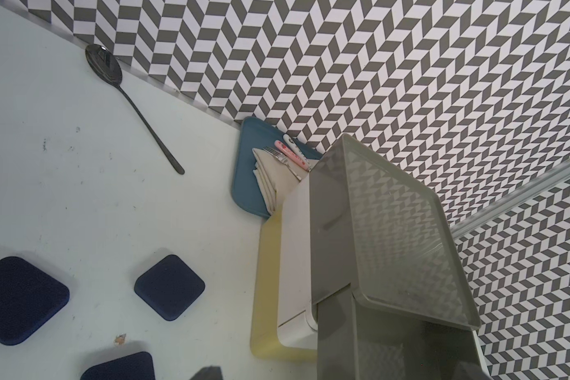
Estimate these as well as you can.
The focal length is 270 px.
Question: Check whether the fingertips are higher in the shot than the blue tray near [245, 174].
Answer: No.

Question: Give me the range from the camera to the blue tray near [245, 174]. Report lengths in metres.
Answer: The blue tray near [245, 174] sits about 0.478 m away.

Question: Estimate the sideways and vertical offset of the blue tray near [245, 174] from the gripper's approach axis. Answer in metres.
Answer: To line the gripper up with the blue tray near [245, 174] in its own frame, it should move 0.136 m to the left and 0.069 m down.

